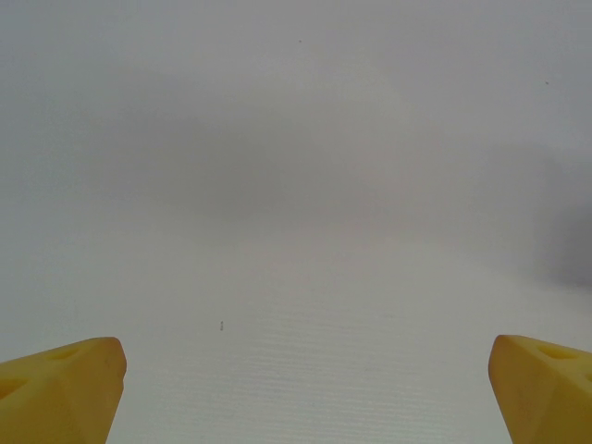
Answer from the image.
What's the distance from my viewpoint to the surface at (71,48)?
It's about 263 millimetres away.
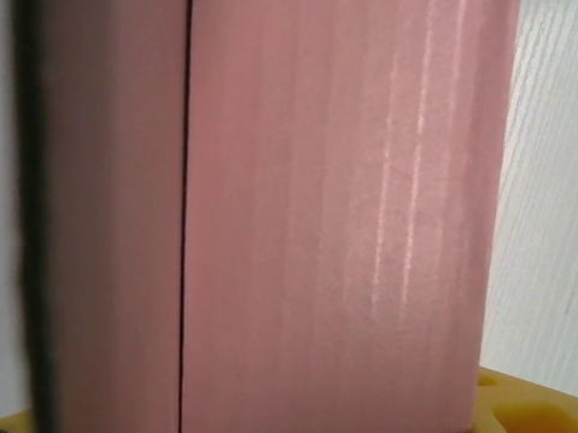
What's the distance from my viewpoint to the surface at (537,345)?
It's about 172 millimetres away.
